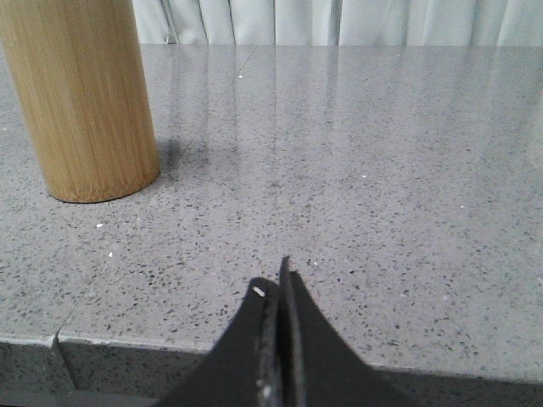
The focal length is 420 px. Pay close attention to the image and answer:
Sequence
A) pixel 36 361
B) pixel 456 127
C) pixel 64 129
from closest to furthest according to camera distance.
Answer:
pixel 36 361, pixel 64 129, pixel 456 127

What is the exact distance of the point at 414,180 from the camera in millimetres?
305

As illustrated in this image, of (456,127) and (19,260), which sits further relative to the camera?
(456,127)

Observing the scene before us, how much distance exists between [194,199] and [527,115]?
0.338m

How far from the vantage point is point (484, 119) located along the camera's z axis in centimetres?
40.8

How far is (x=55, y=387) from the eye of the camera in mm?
196

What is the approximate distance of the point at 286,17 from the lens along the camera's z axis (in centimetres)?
70.4

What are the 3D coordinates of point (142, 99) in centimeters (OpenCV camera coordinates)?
(-8.5, -6.3, 28.3)

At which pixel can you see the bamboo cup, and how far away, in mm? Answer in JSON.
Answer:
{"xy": [86, 102], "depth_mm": 252}

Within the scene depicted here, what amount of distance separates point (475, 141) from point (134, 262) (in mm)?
296

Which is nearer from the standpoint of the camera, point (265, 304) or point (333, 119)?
point (265, 304)

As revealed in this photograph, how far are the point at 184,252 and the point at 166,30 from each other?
1.983ft

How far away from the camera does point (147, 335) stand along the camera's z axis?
0.187 m

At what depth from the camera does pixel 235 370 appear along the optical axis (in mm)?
71

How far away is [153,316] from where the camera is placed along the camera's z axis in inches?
7.72

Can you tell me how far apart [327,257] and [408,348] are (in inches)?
2.61

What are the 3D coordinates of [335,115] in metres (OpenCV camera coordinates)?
(0.068, -0.079, 0.425)

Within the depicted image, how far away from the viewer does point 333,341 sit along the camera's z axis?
80 millimetres
